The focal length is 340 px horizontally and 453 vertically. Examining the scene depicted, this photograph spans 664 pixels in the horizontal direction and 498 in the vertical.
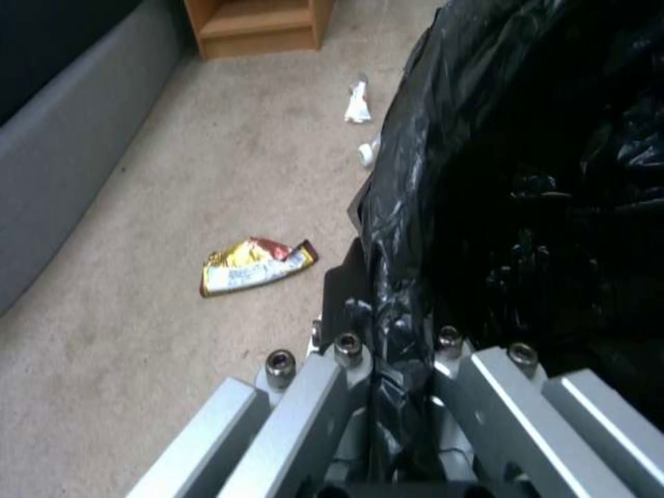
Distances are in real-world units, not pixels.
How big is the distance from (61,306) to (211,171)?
35.3cm

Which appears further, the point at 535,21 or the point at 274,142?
the point at 274,142

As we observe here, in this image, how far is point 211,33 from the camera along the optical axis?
3.497ft

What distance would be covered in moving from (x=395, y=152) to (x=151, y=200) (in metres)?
0.776

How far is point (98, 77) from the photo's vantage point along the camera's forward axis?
30.47 inches

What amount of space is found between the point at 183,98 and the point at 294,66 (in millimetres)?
336

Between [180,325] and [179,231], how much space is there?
0.616ft

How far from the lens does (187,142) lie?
0.874m

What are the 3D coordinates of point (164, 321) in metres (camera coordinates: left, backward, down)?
(0.283, -0.582, 0.086)

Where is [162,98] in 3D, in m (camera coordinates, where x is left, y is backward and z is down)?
(0.504, -1.022, -0.355)

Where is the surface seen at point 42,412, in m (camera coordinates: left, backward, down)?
(0.444, -0.523, 0.182)

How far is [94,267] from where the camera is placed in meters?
0.680

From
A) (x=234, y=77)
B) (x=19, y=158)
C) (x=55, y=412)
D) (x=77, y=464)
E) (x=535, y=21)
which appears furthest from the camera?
(x=234, y=77)

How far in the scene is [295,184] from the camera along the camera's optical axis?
724mm

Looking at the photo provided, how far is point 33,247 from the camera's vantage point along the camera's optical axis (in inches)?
26.25

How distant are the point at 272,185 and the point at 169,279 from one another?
24.9cm

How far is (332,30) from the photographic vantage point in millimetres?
1099

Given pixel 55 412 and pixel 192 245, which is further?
pixel 192 245

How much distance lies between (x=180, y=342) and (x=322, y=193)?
0.335m

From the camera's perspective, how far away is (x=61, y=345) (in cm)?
58.6

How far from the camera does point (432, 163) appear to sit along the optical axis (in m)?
0.118

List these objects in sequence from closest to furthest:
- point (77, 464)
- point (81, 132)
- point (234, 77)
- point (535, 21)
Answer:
point (535, 21) → point (77, 464) → point (81, 132) → point (234, 77)

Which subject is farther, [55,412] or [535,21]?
[55,412]
